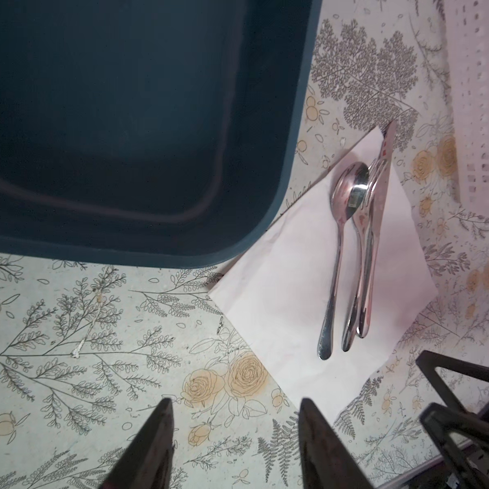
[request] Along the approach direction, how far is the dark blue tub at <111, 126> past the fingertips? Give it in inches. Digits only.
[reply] 4.3
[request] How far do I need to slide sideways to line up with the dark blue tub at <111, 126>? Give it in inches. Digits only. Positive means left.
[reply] 2.7
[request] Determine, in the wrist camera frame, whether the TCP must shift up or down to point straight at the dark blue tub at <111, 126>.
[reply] up
